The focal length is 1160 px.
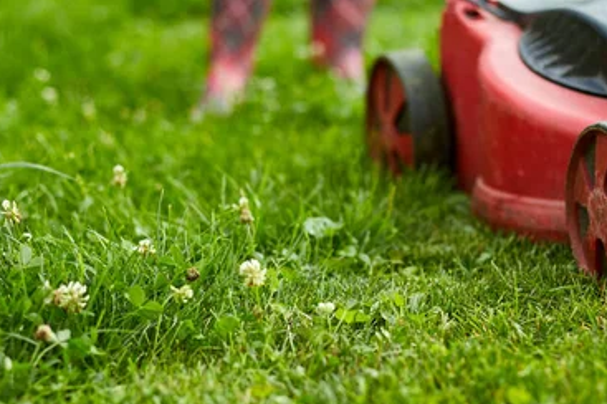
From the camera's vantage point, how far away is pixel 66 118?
106 inches

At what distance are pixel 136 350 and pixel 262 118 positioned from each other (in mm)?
1254

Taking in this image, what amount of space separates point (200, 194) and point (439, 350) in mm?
802

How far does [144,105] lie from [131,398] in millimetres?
1626

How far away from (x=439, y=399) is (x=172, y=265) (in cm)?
49

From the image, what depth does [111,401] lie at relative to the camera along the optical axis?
1.39 m

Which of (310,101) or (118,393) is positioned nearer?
(118,393)

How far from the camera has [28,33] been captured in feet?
11.6

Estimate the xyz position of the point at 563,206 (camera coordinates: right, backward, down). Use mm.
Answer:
(410, -1811, 6)

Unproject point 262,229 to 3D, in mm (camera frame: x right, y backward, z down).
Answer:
(-67, -1894, 45)

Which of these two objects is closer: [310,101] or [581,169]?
[581,169]

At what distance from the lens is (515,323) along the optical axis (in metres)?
1.54

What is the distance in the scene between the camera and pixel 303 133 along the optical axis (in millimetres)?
2618

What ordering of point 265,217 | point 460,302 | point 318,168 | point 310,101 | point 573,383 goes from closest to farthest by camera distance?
point 573,383, point 460,302, point 265,217, point 318,168, point 310,101

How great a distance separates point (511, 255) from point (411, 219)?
0.24m

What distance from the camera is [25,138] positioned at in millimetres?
2482

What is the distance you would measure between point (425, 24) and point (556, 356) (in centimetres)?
260

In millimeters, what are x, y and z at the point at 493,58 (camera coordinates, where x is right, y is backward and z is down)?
(323, -1960, -243)

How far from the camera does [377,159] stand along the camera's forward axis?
93.5 inches

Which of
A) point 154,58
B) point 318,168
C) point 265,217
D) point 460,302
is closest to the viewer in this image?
point 460,302

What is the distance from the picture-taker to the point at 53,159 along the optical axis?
225 centimetres

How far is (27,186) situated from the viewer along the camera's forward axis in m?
2.16

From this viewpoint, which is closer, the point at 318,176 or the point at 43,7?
the point at 318,176
